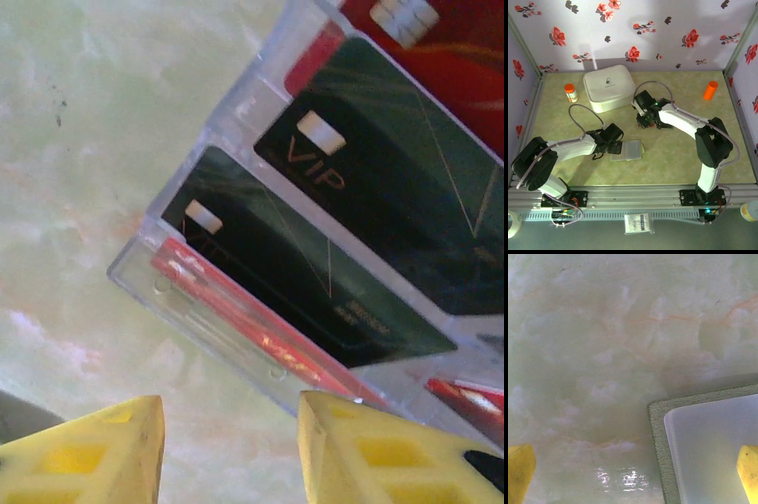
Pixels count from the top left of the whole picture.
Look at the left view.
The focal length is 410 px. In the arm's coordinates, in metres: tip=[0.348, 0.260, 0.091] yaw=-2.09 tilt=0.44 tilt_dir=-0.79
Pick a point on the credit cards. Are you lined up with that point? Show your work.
Credit cards: pixel (305, 263)
Spot straight below the gripper: (206, 339)
Offset right in the picture ≈ 0.025 m
Offset up in the picture ≈ 0.033 m
Picture right, in the arm's axes = (cos(yaw), sin(yaw)) = (cos(-2.09), sin(-2.09)) = (-0.496, -0.868)
Picture up, in the arm's axes = (-sin(yaw), cos(yaw)) = (0.868, -0.496)
Move = offset right * picture right + offset up * picture up = 0.025 * (-0.496, -0.868) + 0.033 * (0.868, -0.496) = (0.016, -0.038) m
Goal = tip + move = (0.348, 0.260) + (0.016, -0.038) = (0.364, 0.222) m
Length of the move = sqrt(0.016^2 + (-0.038)^2) = 0.041 m
Lined up (within 0.02 m)? 0.041 >= 0.02, so no
